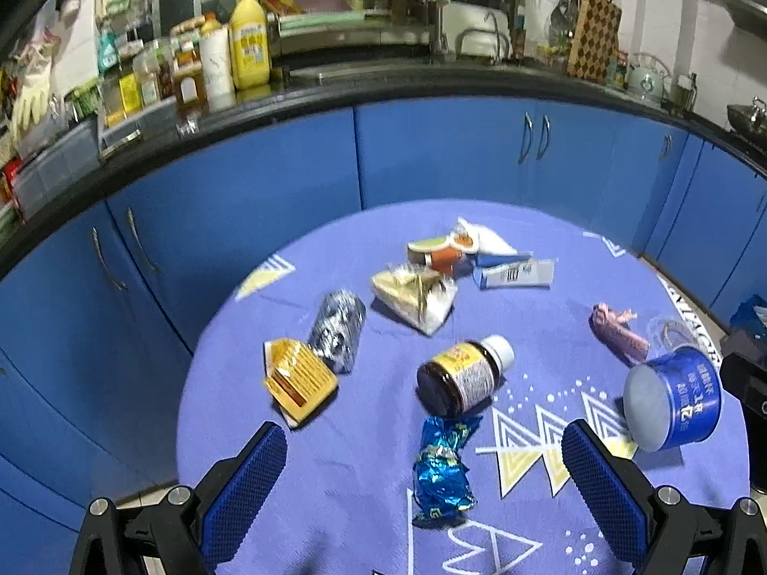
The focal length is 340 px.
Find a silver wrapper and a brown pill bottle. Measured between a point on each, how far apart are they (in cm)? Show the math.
Silver wrapper: at (337, 330), depth ~ 26.6 cm
Brown pill bottle: at (462, 373), depth ~ 21.7 cm
Offset in the image plane ~ 9.9 cm
Depth offset = 26.6 - 21.7 = 4.9 cm
Distance = sqrt(offset in the image plane**2 + depth offset**2) = sqrt(9.9**2 + 4.9**2) = 11.0 cm
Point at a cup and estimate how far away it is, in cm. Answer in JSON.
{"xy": [673, 401], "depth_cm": 17.4}
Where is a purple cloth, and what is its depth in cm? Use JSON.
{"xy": [337, 572], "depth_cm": 16.3}
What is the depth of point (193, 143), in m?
0.291
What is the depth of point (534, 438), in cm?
23.0
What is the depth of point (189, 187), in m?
0.326
